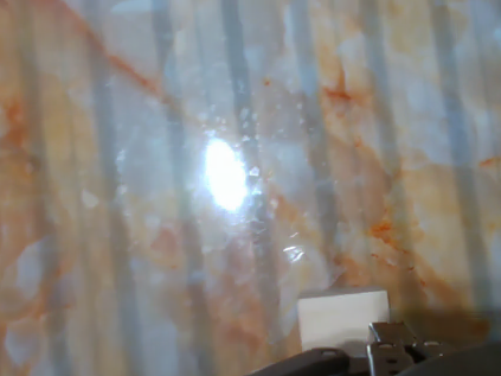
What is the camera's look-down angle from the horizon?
82°
